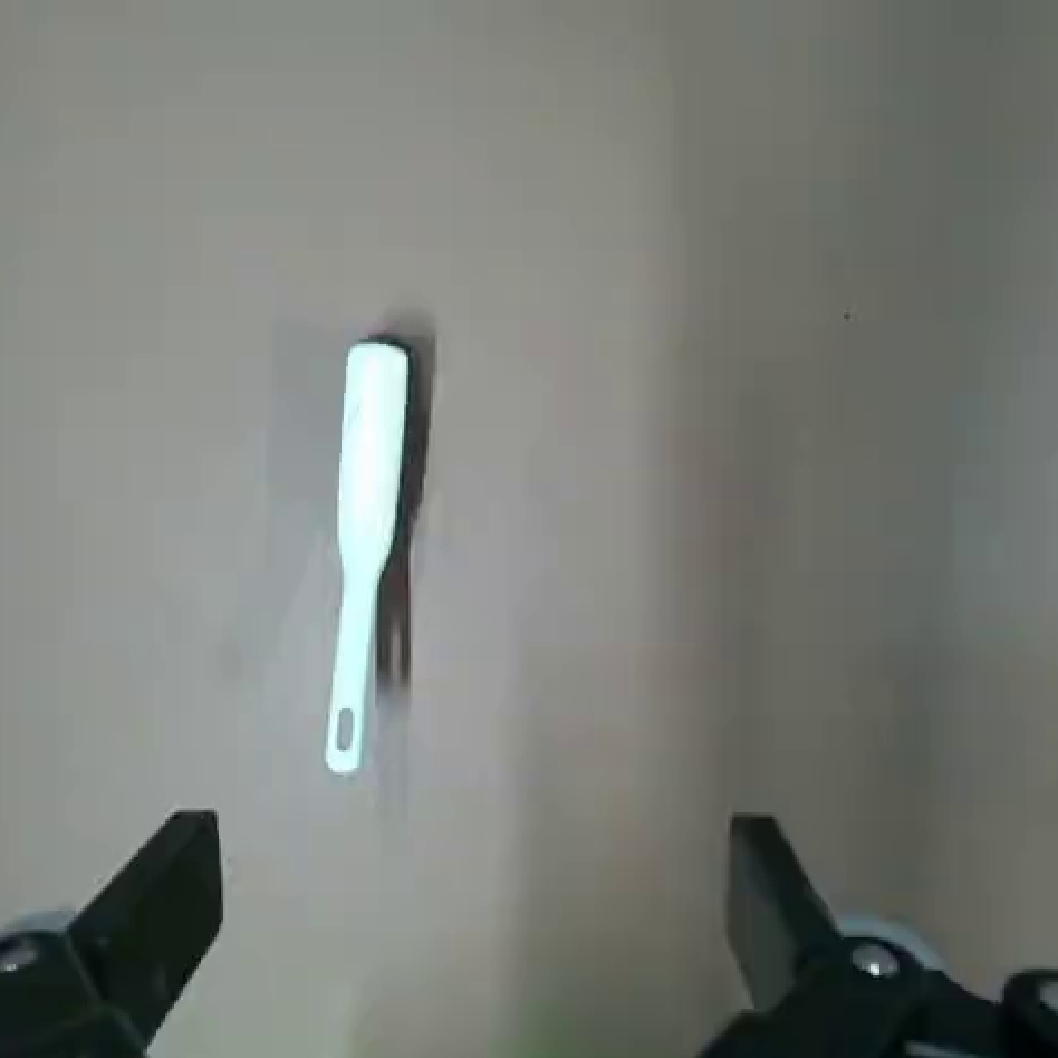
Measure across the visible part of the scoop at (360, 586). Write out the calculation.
True size ~ 27.8 cm
Endpoints: (345, 774), (380, 342)
Size in the image = sqrt((380 - 345)**2 + (774 - 342)**2) = 433 px
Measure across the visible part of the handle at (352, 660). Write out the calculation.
True size ~ 12.4 cm
Endpoints: (342, 774), (360, 582)
Size in the image = sqrt((360 - 342)**2 + (774 - 582)**2) = 193 px
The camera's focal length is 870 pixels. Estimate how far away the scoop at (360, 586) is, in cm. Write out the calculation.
Depth = focal length * true size / size in the image = 870 * 27.8 / 433 = 55.9 cm
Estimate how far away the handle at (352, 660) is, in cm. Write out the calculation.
Depth = focal length * true size / size in the image = 870 * 12.4 / 193 = 55.9 cm
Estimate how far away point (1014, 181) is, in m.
0.575
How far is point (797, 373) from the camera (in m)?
0.597
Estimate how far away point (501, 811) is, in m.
0.651
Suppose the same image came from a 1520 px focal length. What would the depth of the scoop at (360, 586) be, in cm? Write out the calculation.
Depth = focal length * true size / size in the image = 1520 * 27.8 / 433 = 97.6 cm
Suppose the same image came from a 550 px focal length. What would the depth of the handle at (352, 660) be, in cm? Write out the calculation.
Depth = focal length * true size / size in the image = 550 * 12.4 / 193 = 35.3 cm
